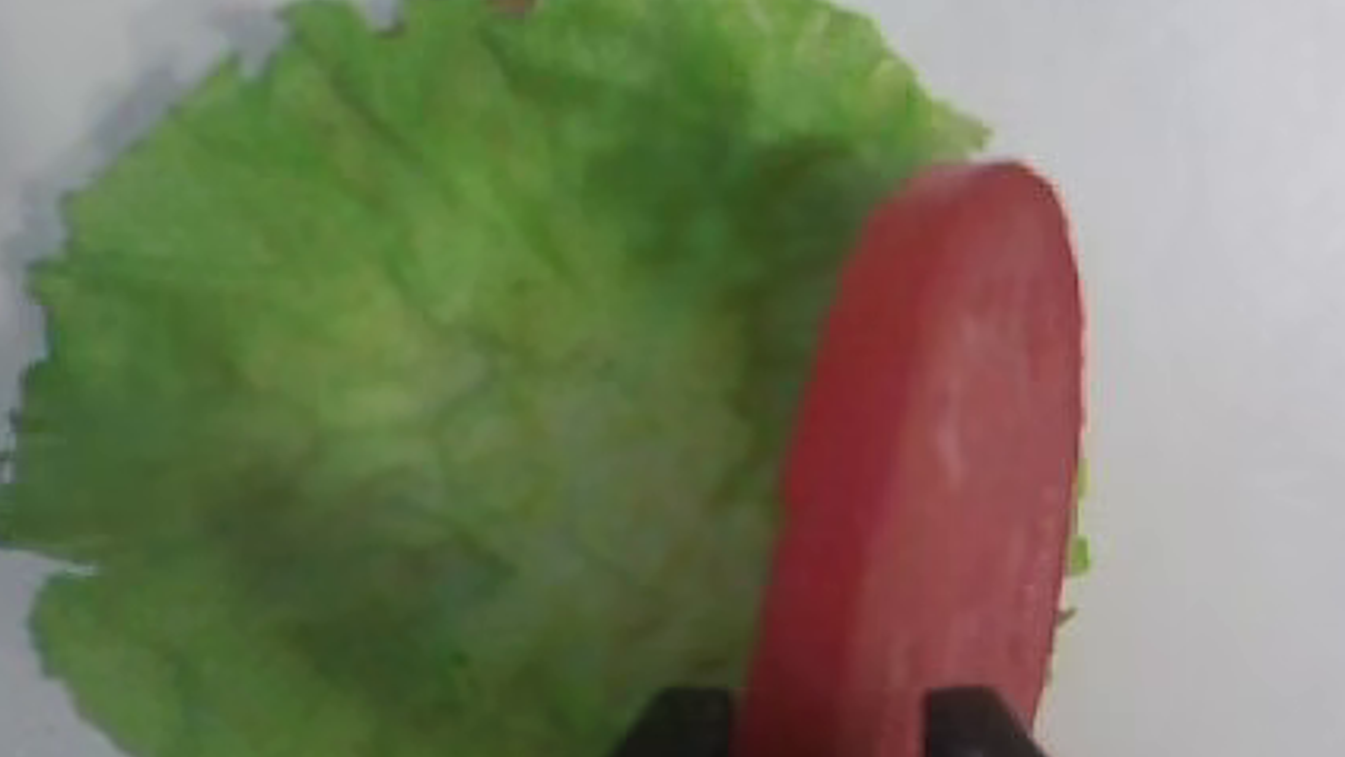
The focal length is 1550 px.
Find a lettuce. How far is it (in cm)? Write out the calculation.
Pixel: (418, 383)
Edges: (108, 734), (834, 7)
Apparent span = sqrt((834 - 108)^2 + (734 - 7)^2) = 1027 px
Actual span ≈ 11.4 cm
Distance from the camera = focal length * actual span / apparent span = 1550 * 11.4 / 1027 = 17.2 cm
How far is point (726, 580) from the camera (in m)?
0.178
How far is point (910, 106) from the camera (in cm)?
16.7
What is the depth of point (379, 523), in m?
0.175
